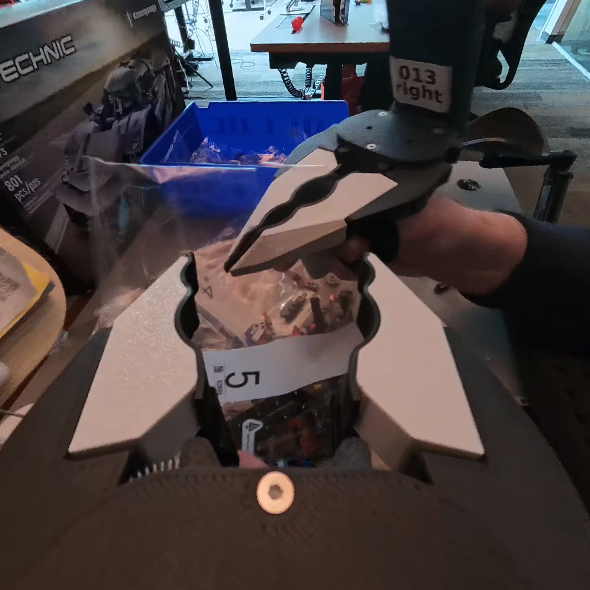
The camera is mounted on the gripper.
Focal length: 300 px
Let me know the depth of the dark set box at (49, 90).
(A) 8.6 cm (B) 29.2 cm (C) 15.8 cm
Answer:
(B) 29.2 cm
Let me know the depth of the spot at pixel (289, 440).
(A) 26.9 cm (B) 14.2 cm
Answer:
(A) 26.9 cm
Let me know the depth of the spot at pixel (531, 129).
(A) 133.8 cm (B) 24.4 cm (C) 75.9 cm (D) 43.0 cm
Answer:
(D) 43.0 cm
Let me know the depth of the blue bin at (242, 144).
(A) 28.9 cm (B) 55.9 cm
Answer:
(B) 55.9 cm
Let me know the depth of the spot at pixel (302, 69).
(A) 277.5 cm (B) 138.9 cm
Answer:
(A) 277.5 cm
